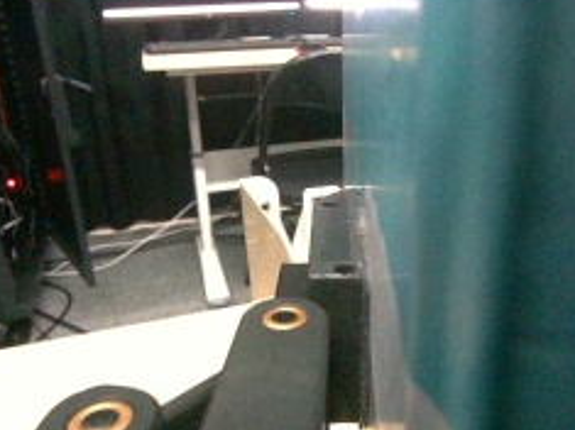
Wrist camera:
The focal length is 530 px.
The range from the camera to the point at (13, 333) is 1.5 m.
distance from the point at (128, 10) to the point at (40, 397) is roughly 1.4 m
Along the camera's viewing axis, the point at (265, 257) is 0.3 m out.
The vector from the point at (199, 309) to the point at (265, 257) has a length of 1.4 m.
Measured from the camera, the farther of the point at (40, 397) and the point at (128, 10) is the point at (128, 10).
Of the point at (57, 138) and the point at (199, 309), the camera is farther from the point at (199, 309).
